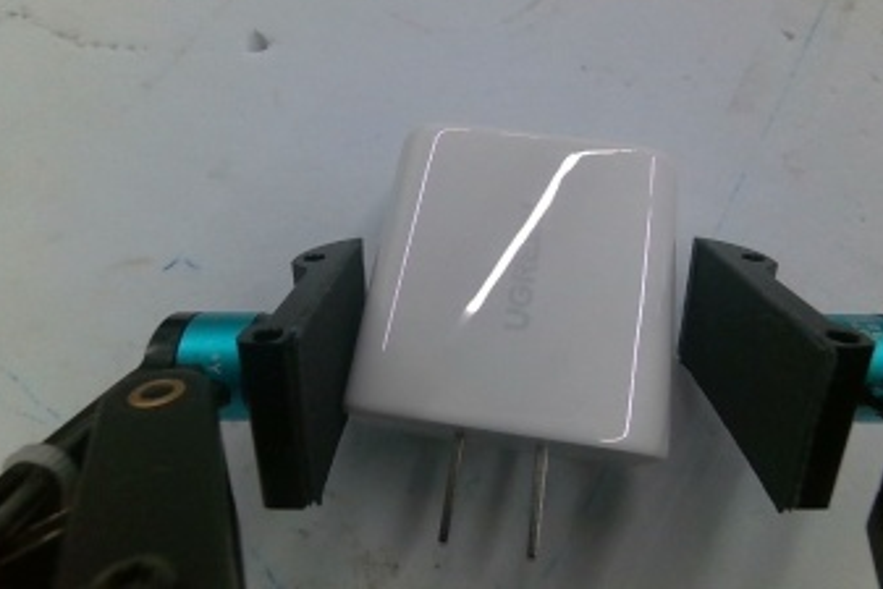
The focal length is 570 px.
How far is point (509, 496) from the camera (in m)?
0.101
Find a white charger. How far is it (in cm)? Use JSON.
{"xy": [517, 339], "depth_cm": 7.5}
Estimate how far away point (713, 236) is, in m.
0.119
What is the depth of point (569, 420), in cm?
7.2
